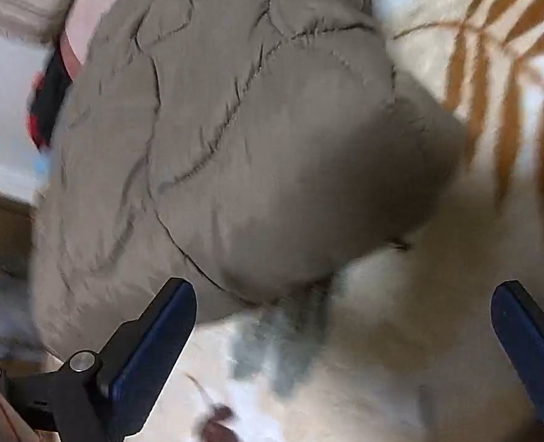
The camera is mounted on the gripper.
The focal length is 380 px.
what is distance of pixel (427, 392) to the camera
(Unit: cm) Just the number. 12.4
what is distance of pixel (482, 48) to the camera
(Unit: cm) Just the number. 13.0
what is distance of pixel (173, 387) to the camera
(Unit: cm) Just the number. 27.8
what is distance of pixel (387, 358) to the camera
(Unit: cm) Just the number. 14.2
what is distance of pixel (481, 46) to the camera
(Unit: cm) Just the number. 13.1
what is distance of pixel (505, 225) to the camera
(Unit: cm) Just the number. 11.3
